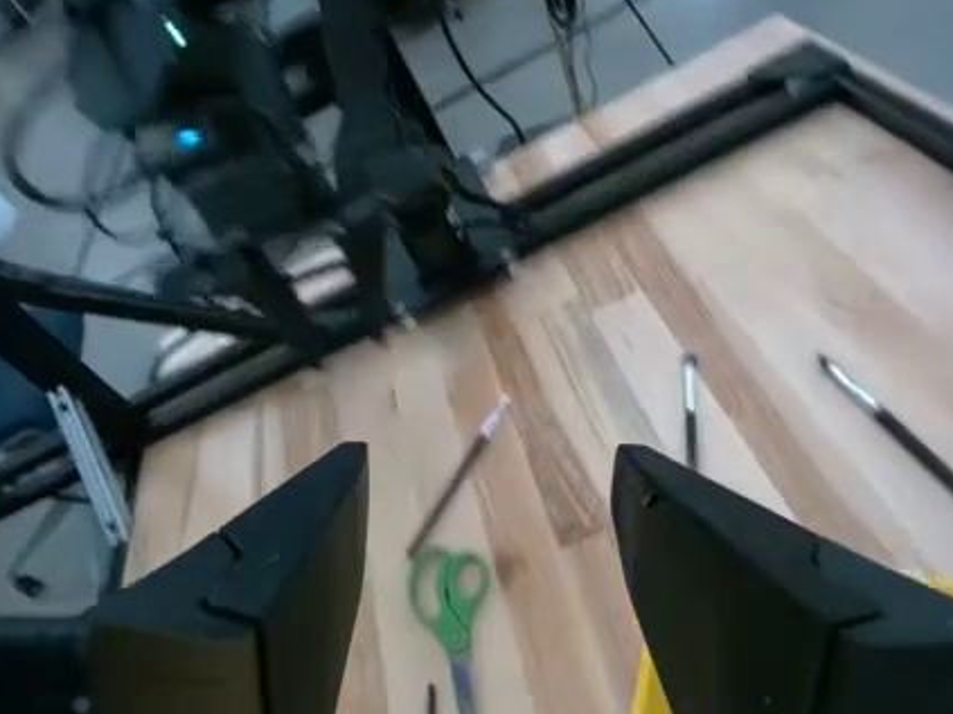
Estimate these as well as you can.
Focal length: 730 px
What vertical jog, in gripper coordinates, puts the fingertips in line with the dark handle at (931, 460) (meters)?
Move 0.14 m down.
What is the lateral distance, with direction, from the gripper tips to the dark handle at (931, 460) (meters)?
That's 0.26 m right.
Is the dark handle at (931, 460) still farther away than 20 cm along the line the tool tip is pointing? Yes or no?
yes
